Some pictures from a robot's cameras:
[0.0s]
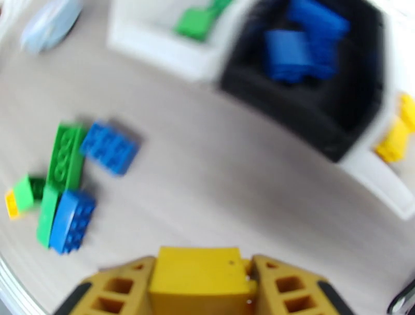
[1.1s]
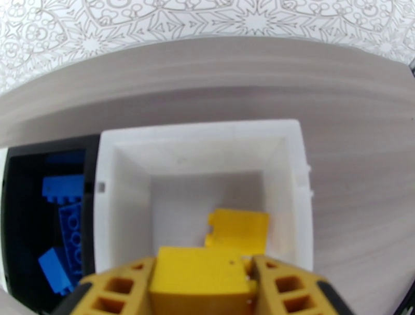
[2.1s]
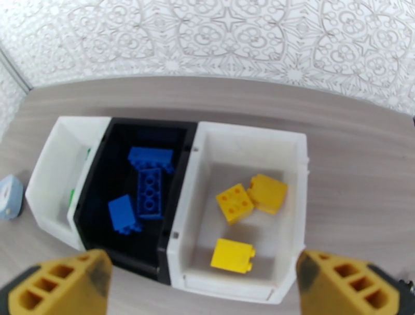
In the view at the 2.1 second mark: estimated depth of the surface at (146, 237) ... 260 millimetres.
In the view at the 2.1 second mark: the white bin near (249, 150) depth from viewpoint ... 252 millimetres.
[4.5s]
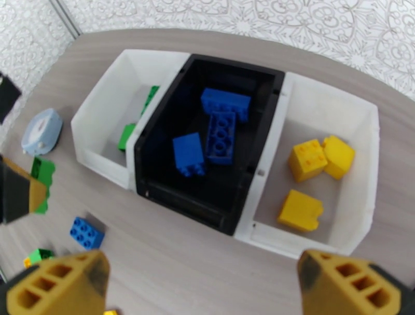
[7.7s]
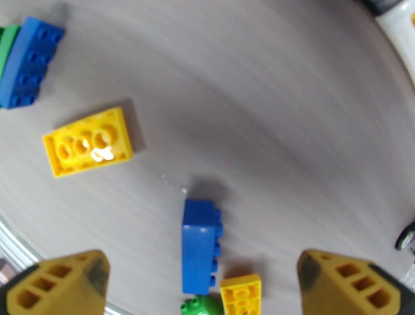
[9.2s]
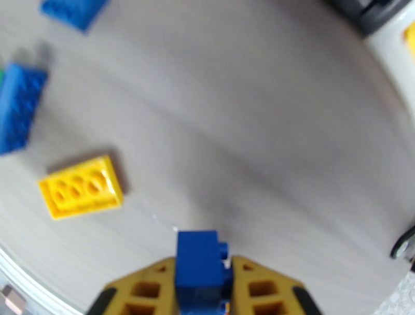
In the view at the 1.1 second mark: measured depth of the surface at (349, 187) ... 174 millimetres.
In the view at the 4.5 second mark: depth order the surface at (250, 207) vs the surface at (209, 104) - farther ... The surface at (209, 104).
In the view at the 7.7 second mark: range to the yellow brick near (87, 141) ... 119 millimetres.
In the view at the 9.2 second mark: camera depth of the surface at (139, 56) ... 116 millimetres.
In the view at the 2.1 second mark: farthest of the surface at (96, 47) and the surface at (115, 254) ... The surface at (96, 47).
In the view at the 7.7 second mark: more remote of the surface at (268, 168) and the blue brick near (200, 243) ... The surface at (268, 168).
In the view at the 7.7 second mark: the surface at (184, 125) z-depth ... 130 millimetres.
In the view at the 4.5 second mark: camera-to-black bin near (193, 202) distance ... 212 millimetres.
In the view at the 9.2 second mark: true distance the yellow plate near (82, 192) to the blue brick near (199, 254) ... 90 millimetres.
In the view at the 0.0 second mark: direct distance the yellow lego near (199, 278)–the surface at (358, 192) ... 188 millimetres.
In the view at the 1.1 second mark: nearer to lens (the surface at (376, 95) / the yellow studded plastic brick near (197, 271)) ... The yellow studded plastic brick near (197, 271).
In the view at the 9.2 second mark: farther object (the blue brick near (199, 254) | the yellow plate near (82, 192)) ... The yellow plate.
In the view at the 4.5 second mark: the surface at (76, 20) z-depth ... 511 millimetres.
